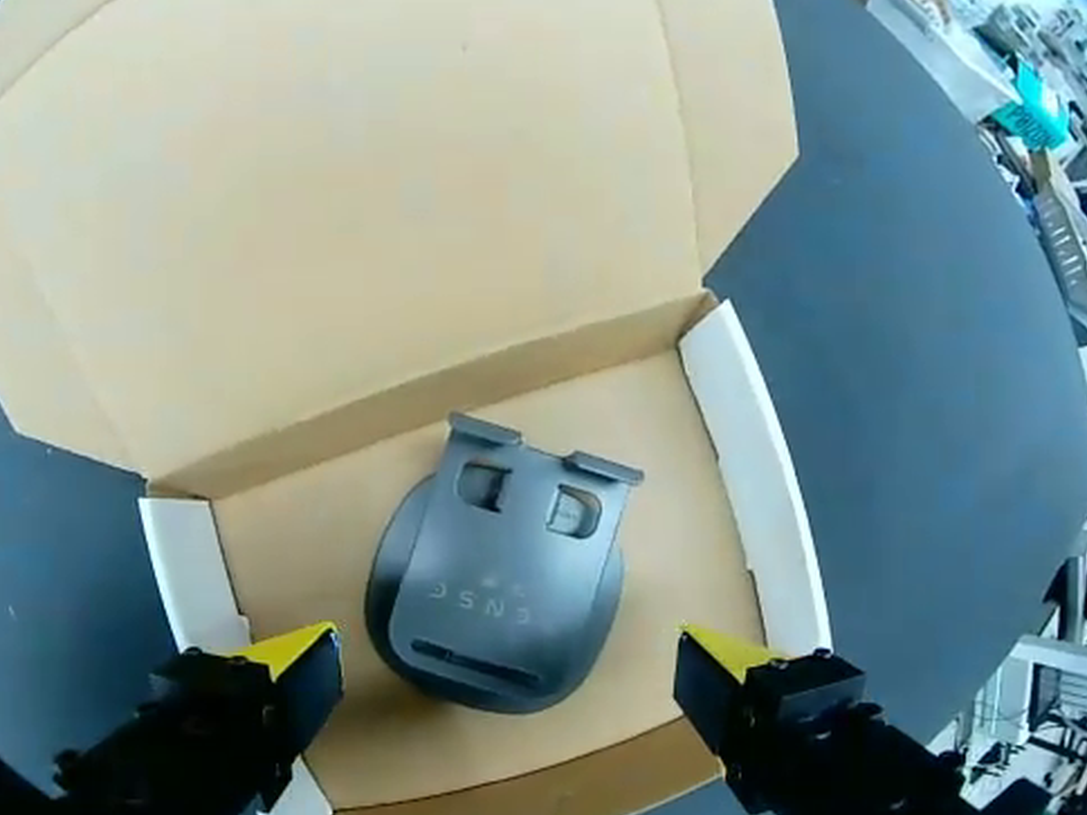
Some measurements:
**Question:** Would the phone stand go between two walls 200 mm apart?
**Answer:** yes

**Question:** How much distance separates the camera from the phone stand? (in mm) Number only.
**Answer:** 134

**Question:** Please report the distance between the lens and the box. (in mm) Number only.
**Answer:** 133

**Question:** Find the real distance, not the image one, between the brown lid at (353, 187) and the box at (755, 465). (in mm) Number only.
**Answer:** 135

